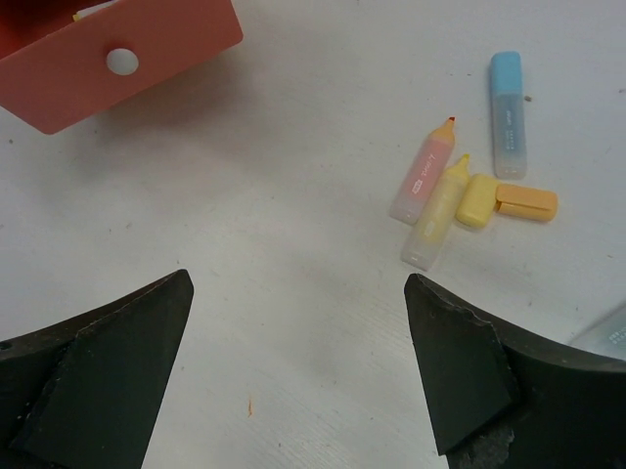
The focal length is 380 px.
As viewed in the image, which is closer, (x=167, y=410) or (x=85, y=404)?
(x=85, y=404)

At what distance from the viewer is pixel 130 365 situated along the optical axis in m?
0.103

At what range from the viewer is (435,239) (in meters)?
0.291

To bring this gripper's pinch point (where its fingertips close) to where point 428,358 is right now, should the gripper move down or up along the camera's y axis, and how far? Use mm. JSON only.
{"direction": "down", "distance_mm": 21}

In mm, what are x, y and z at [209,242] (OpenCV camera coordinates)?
(-90, 2, 335)

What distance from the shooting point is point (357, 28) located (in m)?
0.390

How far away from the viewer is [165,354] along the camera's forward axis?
0.415ft

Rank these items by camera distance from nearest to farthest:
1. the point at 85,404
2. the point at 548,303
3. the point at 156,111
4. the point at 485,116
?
the point at 85,404
the point at 548,303
the point at 485,116
the point at 156,111

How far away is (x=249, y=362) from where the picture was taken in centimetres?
29.4

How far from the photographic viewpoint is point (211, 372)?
11.65 inches

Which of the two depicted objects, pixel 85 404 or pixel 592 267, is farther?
pixel 592 267

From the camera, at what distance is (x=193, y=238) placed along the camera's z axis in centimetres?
33.9

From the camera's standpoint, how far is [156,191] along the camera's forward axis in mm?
364

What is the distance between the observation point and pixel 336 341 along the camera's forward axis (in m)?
0.288

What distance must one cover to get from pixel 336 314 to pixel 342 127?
17.0cm

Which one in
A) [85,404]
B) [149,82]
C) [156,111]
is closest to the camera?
[85,404]

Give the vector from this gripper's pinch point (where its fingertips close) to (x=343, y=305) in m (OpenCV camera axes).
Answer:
(0.030, 0.034, 0.147)

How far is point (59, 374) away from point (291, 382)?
0.742ft

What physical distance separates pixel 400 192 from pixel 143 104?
0.289m

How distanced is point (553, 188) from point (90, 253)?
0.403m

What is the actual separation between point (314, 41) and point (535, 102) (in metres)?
0.220

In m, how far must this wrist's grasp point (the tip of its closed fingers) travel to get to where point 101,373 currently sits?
0.076

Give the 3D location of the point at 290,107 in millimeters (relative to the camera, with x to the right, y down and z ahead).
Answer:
(-22, -128, 370)

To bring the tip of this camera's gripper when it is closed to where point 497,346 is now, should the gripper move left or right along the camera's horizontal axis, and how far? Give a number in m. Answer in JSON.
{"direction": "right", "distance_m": 0.045}

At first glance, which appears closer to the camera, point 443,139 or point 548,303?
point 548,303

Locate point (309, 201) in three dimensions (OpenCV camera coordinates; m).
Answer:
(-0.003, -0.033, 0.332)

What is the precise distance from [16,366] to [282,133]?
322 mm
